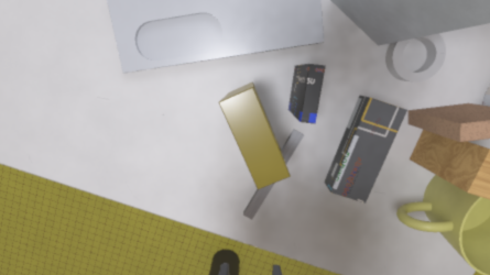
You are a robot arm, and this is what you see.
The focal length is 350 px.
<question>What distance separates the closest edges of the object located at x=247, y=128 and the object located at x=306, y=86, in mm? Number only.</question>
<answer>23</answer>
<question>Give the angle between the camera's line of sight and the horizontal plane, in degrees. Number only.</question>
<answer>79</answer>
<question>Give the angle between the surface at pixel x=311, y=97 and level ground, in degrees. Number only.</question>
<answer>1</answer>
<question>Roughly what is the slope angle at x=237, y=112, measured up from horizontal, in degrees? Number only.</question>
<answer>0</answer>
